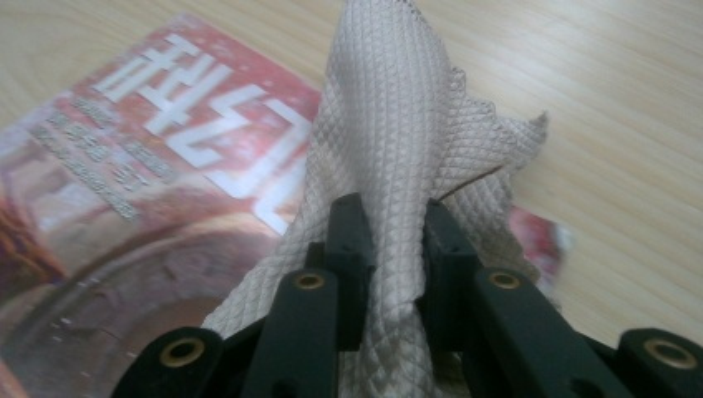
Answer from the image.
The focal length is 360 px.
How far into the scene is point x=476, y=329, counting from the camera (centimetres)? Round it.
7 cm
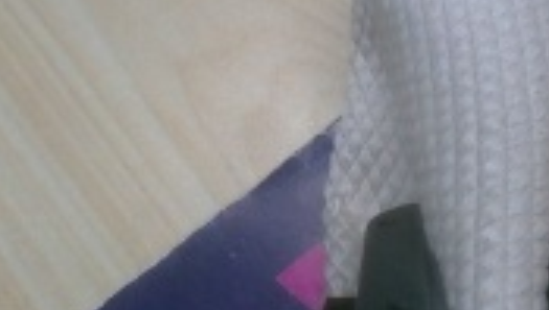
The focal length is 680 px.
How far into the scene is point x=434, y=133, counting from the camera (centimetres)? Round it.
9 cm
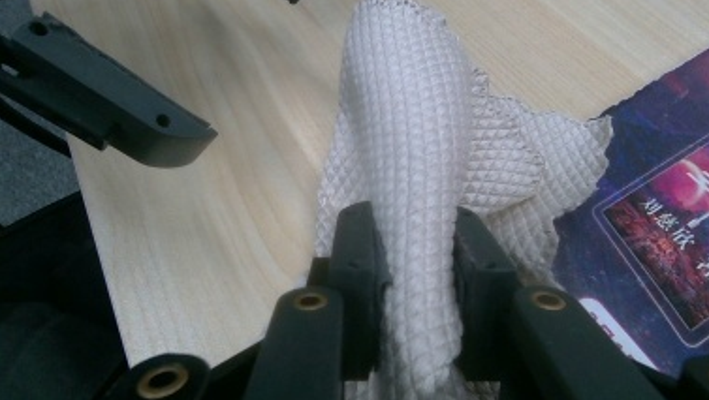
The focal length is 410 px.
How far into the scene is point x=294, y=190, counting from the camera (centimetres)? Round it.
14 cm
